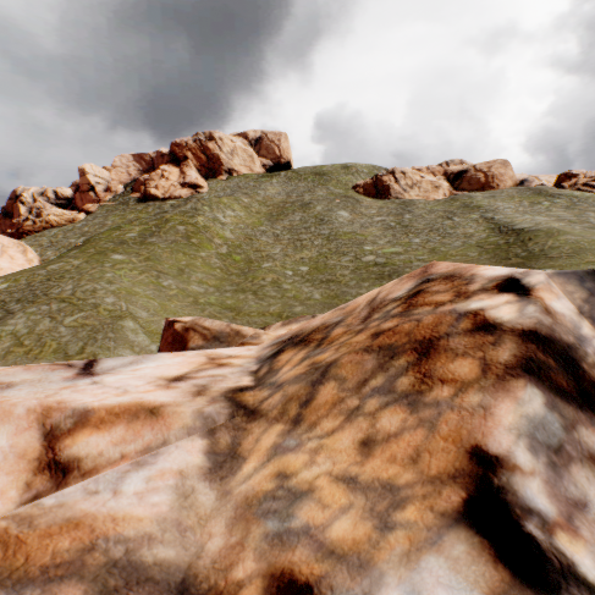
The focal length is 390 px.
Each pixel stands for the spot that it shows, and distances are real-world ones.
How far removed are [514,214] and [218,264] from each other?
95.2ft

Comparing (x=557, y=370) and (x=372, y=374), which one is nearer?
(x=557, y=370)

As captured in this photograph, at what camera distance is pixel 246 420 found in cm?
360

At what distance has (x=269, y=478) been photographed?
2.84 meters

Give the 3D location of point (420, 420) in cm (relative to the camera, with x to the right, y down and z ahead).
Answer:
(83, 81, 262)

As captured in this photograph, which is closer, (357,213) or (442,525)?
(442,525)

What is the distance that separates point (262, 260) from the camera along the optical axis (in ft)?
118

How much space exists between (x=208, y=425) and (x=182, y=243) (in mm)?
34404

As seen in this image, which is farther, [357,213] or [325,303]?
[357,213]

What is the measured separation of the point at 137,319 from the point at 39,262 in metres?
22.9

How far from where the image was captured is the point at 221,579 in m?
2.30

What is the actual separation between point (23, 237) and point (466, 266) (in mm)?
72418

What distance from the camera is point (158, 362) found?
4.90 meters

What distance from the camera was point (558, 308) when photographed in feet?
10.5

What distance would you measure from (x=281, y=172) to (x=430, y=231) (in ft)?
153

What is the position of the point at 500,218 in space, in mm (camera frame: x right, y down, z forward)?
(19928, -7858, 36567)

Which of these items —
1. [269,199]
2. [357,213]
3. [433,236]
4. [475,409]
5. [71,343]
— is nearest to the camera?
[475,409]

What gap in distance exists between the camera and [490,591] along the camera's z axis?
1.69 m

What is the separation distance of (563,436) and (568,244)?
2741 cm

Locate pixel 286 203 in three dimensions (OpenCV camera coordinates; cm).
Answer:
(-152, -1452, 5882)

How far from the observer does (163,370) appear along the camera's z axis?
15.2 ft

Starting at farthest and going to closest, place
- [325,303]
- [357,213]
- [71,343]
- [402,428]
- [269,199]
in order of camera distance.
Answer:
1. [269,199]
2. [357,213]
3. [325,303]
4. [71,343]
5. [402,428]

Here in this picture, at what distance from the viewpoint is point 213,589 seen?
2269 mm
